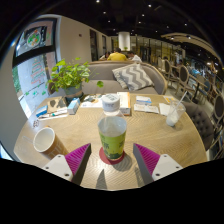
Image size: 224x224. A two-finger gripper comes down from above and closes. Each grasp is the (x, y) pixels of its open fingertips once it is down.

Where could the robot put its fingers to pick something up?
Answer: [[96, 116], [126, 115]]

